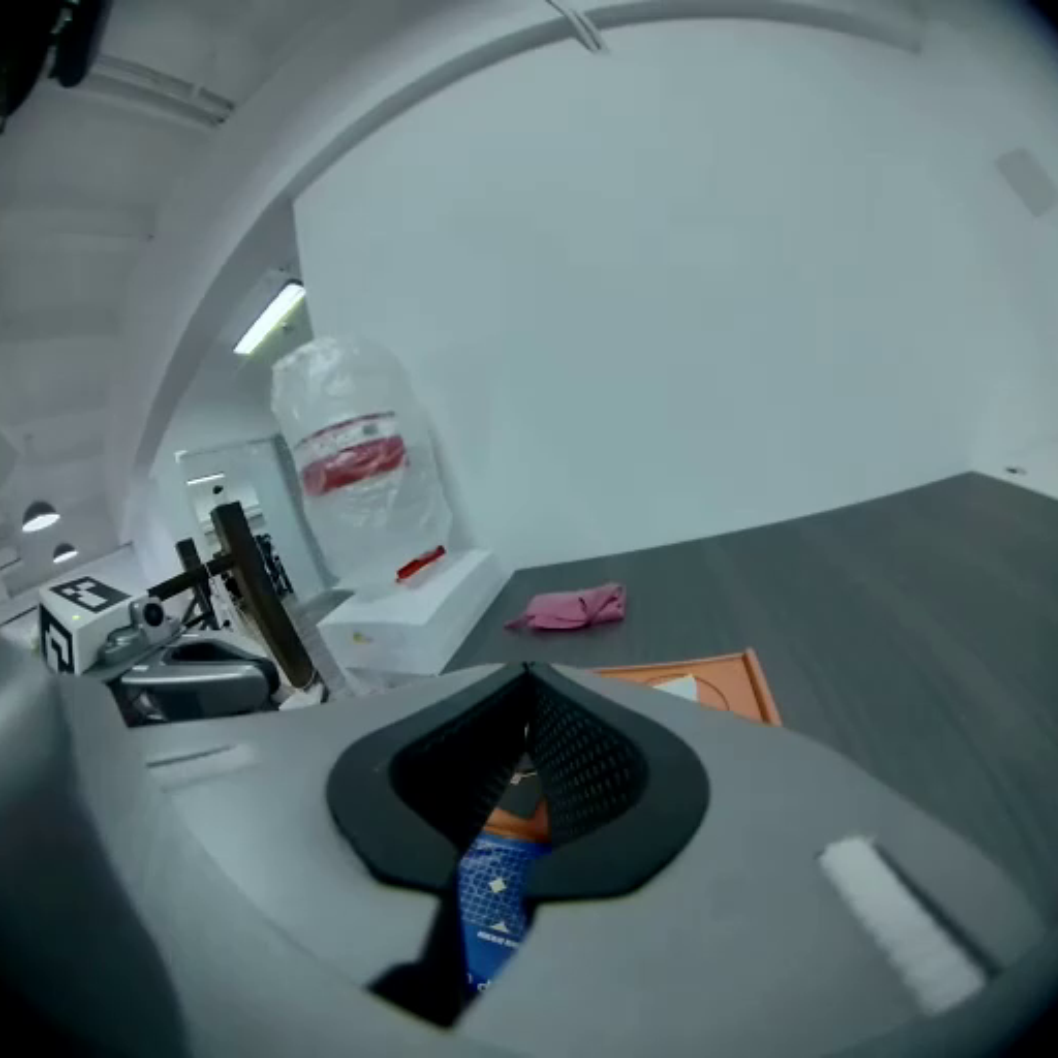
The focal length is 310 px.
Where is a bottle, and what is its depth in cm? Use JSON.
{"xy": [352, 478], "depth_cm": 44.2}
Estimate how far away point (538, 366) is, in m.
0.578
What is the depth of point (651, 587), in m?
0.482
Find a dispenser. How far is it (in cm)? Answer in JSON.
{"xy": [418, 598], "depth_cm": 49.7}
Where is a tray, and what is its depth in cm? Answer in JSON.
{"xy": [730, 680], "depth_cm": 19.1}
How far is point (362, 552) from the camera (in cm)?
47.7
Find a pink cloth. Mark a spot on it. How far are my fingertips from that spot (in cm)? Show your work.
Where the fingertips would meet: pixel (515, 661), depth ≈ 10.7 cm
Pink cloth: pixel (573, 610), depth ≈ 45.9 cm
Forward = object depth − fingertip depth = 45.9 − 10.7 = 35.2 cm
Right of the fingertips ≈ 6.6 cm
Down from the fingertips ≈ 9.3 cm
Distance = √(forward² + right² + down²) = √(35.2² + 6.6² + 9.3²) = 37.0 cm
